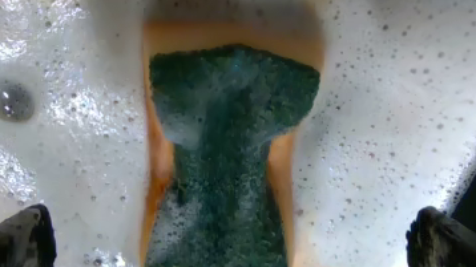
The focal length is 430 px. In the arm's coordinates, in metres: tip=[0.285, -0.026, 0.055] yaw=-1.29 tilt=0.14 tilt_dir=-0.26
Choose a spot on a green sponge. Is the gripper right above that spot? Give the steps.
Green sponge: pixel (222, 169)
Spot straight below the gripper: (220, 148)
Error right in the picture ≈ 0.000 m
Error up in the picture ≈ -0.007 m
Picture right, in the arm's axes = (cos(yaw), sin(yaw)) = (cos(-1.29), sin(-1.29)) = (0.277, -0.961)
Picture up, in the arm's axes = (-sin(yaw), cos(yaw)) = (0.961, 0.277)
Move = error right × picture right + error up × picture up = 0.000 × (0.277, -0.961) + (-0.007) × (0.961, 0.277) = (-0.007, -0.002) m
Goal = tip + move = (0.285, -0.026) + (-0.007, -0.002) = (0.278, -0.028) m
Distance to move = √((-0.007)² + (-0.002)²) = 0.007 m
Lined up (within 0.02 m)? 0.007 < 0.02, so yes
